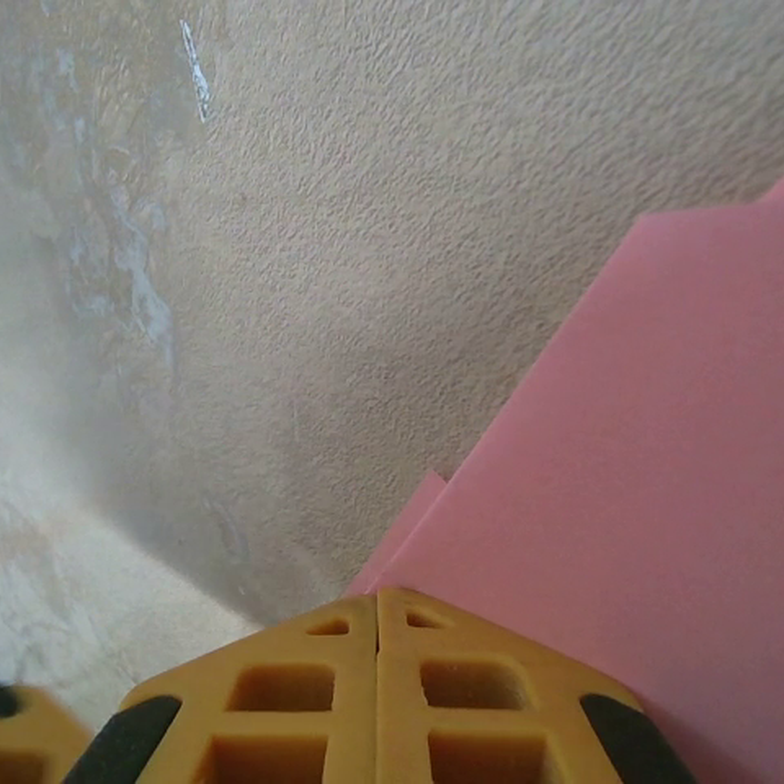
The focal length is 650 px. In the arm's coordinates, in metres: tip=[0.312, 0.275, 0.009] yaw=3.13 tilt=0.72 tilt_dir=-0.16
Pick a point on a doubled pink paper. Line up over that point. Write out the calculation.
Doubled pink paper: pixel (678, 507)
Going straight down, the gripper lands at: (388, 615)
Error right in the image ≈ 0.037 m
Error up in the image ≈ 0.035 m
Image right, in the arm's axes = (cos(yaw), sin(yaw)) = (cos(3.13), sin(3.13)) = (-1.000, 0.012)
Image up, in the arm's axes = (-sin(yaw), cos(yaw)) = (-0.012, -1.000)
Move = error right × image right + error up × image up = 0.037 × (-1.000, 0.012) + 0.035 × (-0.012, -1.000) = (-0.037, -0.035) m
Goal = tip + move = (0.312, 0.275) + (-0.037, -0.035) = (0.275, 0.240) m
Distance to move = √((-0.037)² + (-0.035)²) = 0.051 m
Lined up to begin with (within 0.02 m)? 0.051 ≥ 0.02, so no
